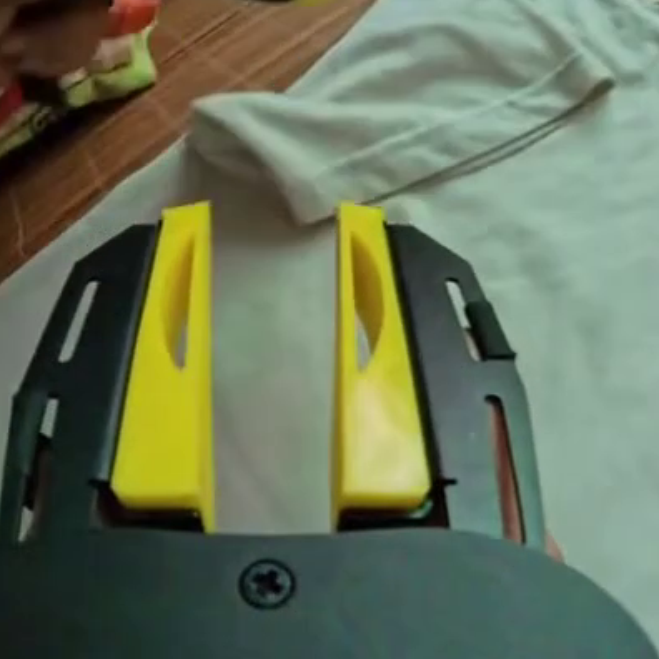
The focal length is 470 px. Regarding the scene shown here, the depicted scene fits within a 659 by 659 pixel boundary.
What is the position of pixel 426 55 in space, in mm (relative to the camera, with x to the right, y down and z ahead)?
(60, -155, 235)

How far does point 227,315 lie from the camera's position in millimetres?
223

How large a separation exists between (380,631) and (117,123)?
347mm

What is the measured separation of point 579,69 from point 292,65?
0.19m

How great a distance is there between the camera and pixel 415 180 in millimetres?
225

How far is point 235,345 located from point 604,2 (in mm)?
324

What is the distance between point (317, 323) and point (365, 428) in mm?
141

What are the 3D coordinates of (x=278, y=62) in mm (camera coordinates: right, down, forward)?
(-33, -183, 284)

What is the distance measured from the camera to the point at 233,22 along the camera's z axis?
315 mm

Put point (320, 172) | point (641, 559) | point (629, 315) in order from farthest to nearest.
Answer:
point (320, 172), point (629, 315), point (641, 559)

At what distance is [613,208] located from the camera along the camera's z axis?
0.20 metres

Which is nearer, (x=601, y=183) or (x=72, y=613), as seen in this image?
(x=72, y=613)

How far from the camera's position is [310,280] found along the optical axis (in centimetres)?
22.1

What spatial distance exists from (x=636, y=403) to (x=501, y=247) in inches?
3.63

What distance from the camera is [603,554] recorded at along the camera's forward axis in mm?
157

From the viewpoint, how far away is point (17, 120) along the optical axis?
0.889ft

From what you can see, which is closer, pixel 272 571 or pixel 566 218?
pixel 272 571

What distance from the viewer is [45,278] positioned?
25.0 cm

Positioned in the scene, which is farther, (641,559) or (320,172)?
(320,172)

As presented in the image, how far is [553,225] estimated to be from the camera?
0.20m

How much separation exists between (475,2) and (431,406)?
28.6 centimetres

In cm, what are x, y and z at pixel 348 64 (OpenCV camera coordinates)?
(1.4, -15.6, 24.6)

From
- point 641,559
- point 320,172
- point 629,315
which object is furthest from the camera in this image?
point 320,172
